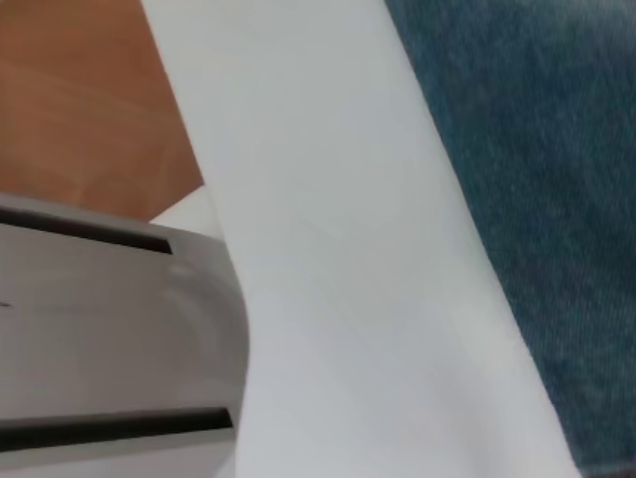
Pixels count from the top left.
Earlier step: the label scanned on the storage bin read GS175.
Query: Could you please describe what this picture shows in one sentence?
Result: A close-up shows a broad, smooth white surface running down the middle, with dark blue denim-like fabric on the right, a grey panel with dark slots at the lower left, and a brown surface at the upper left.
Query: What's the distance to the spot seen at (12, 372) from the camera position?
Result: 20.3 inches.
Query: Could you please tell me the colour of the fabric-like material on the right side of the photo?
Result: Dark blue
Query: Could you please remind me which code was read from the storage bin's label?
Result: GS175
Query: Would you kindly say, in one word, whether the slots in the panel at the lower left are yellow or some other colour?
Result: Black
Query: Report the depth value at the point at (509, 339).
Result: 9.2 inches.
